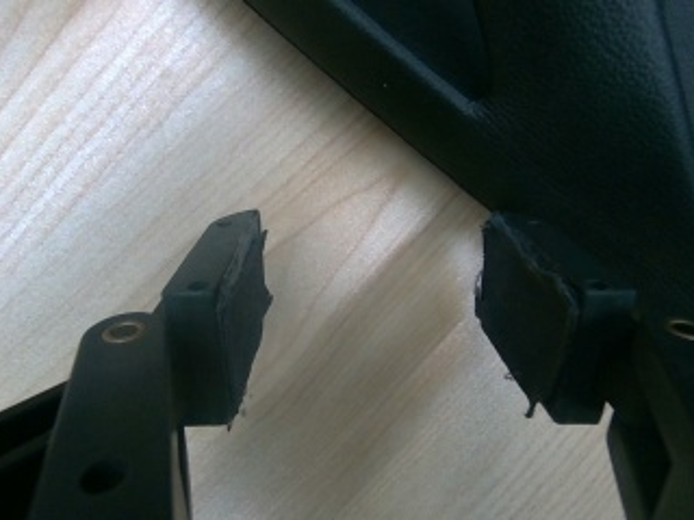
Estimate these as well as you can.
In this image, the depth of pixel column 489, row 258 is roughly 4.0 inches.
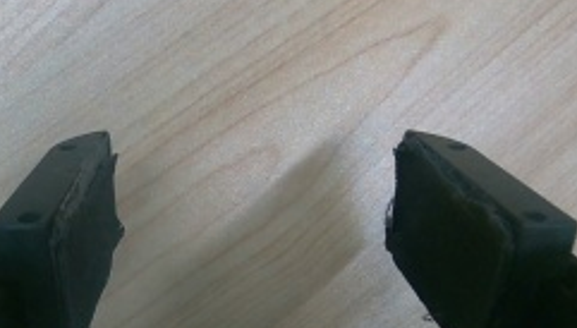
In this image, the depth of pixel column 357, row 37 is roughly 4.9 inches.
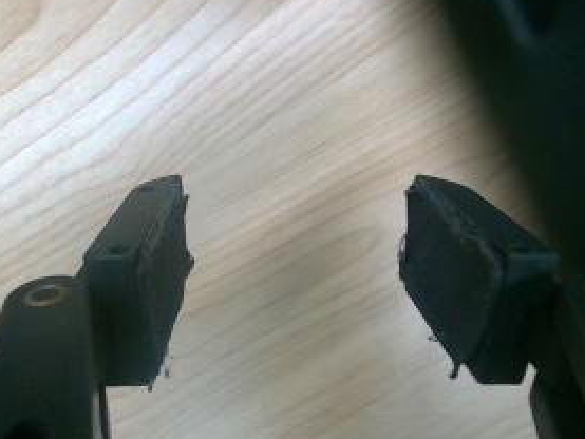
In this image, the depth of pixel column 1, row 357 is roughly 2.3 inches.
